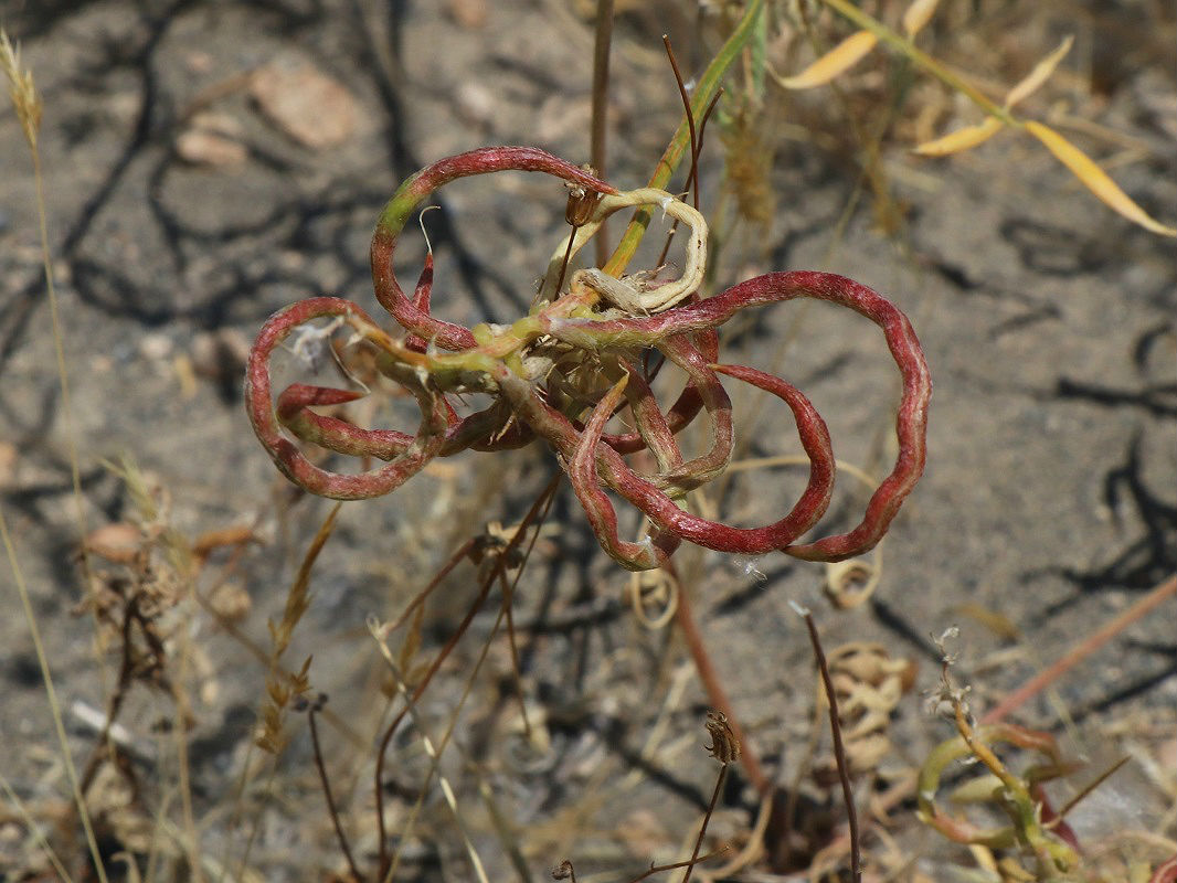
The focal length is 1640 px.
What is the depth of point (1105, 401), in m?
0.26
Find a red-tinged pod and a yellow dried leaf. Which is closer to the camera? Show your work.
Red-tinged pod: pixel (420, 194), depth: about 13.9 cm
Yellow dried leaf: pixel (833, 63), depth: about 18.9 cm
Compare the depths: 13.9 < 18.9
Answer: red-tinged pod
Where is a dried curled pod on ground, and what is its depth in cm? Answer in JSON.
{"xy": [584, 378], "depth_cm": 14.3}
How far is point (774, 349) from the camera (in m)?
0.27
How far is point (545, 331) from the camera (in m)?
0.14
